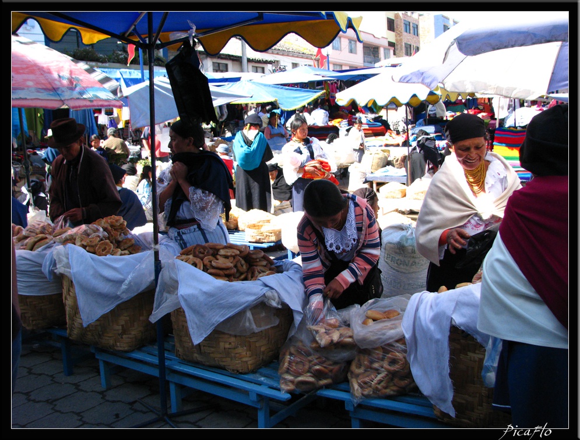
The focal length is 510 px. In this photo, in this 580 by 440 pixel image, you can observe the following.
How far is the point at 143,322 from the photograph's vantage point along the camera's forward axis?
11.3ft

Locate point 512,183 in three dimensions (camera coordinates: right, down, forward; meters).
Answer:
(1.30, -0.21, 2.99)

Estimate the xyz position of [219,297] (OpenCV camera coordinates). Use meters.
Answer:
(-0.38, 0.42, 2.78)

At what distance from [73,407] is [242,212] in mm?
4272

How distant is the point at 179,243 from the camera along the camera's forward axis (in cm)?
360

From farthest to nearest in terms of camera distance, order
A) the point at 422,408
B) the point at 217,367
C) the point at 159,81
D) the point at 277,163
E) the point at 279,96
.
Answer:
the point at 279,96
the point at 159,81
the point at 277,163
the point at 217,367
the point at 422,408

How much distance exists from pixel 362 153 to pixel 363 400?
37.3 feet

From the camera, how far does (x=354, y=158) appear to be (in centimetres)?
1005

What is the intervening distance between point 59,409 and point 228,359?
127 cm

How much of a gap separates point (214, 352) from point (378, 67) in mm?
14085

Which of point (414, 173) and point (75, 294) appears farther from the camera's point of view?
point (414, 173)

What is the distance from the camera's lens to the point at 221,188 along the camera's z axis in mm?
3463

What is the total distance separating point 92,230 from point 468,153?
8.59 feet

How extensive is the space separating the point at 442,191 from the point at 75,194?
9.54 ft

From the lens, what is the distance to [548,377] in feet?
5.65

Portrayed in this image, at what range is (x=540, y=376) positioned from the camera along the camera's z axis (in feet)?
5.66

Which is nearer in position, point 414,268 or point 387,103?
point 414,268

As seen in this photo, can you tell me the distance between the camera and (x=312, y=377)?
2664mm

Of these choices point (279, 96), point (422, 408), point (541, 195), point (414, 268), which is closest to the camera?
point (541, 195)

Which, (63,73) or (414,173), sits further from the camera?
(414,173)

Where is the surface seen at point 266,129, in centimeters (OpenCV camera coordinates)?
(-56, -214, 1209)

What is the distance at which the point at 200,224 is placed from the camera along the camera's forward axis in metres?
3.62

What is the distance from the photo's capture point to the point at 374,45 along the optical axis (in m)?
49.5
